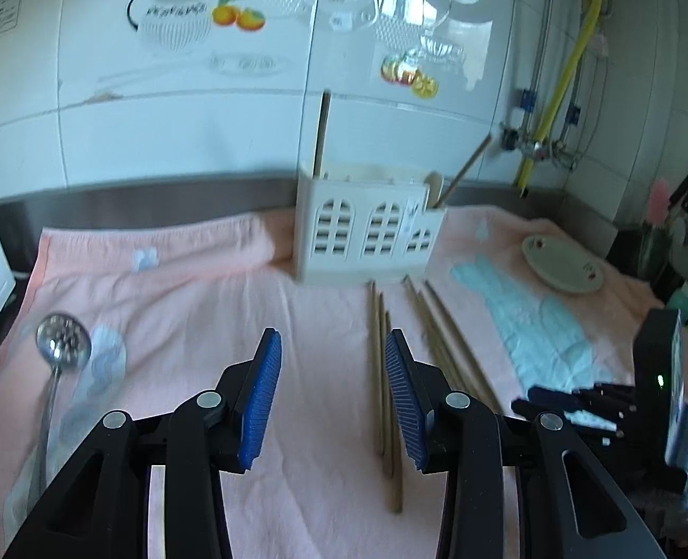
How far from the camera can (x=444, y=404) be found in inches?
2.88

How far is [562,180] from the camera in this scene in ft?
2.055

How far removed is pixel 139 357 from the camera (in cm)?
26.8

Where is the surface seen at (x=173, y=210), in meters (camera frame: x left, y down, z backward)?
(0.215, -0.085, -0.365)

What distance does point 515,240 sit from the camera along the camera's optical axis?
0.575 meters

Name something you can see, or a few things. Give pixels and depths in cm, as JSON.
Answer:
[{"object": "yellow gas hose", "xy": [570, 68], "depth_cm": 37.9}]

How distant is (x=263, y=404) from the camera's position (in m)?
0.085

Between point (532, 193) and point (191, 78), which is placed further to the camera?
point (532, 193)

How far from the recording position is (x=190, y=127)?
0.334m

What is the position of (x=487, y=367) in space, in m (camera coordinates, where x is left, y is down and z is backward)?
(-0.163, 0.102, -0.337)

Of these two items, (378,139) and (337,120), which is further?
(378,139)

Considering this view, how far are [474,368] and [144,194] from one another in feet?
1.451

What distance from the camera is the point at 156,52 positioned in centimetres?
25.9

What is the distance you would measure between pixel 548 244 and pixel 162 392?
2.279 feet

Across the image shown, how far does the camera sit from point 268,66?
0.322 metres

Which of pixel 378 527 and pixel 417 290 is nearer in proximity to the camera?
pixel 378 527

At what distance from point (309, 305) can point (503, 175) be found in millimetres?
455

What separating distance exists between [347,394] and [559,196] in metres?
0.673
